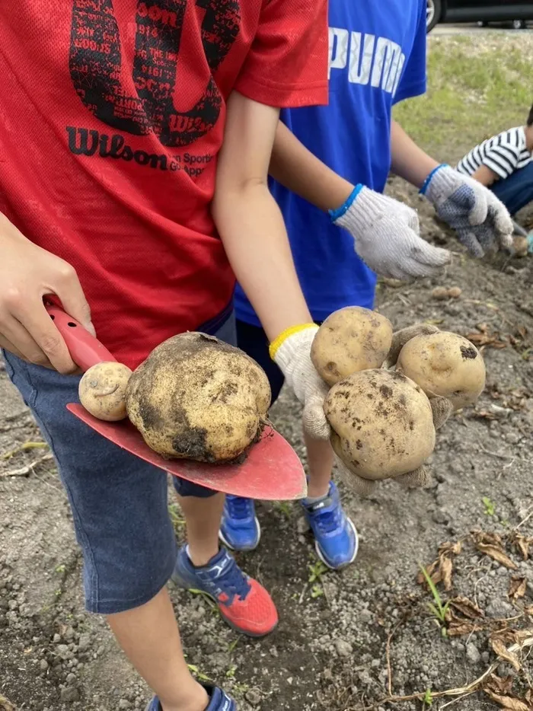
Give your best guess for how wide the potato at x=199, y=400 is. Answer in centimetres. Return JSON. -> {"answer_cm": 10.3}
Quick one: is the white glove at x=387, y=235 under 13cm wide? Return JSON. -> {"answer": true}
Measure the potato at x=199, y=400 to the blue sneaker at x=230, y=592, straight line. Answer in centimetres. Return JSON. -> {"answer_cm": 44.6}
